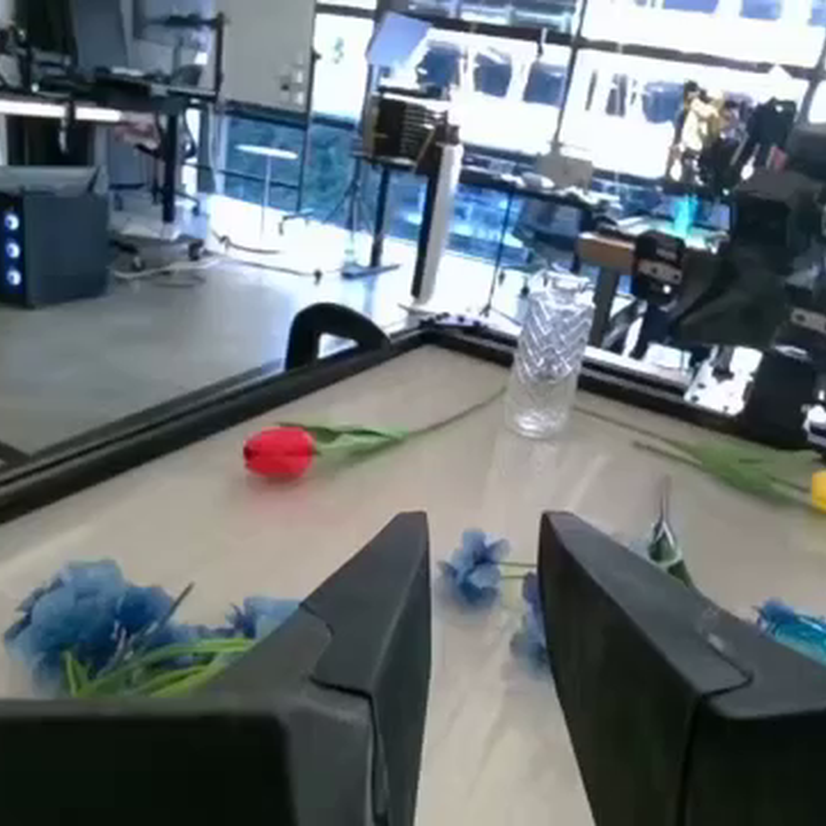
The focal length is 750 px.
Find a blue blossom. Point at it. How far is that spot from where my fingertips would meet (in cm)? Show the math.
Where the fingertips would meet: pixel (484, 550), depth ≈ 11.0 cm
Blue blossom: pixel (471, 565), depth ≈ 41.9 cm
Ahead = object depth − fingertip depth = 41.9 − 11.0 = 30.9 cm
Right of the fingertips ≈ 2.1 cm
Down from the fingertips ≈ 6.3 cm
Straight-line distance = √(ahead² + right² + down²) = √(30.9² + 2.1² + 6.3²) = 31.6 cm
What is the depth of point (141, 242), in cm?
413.8
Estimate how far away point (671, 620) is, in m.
0.071
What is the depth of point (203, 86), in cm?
378.5
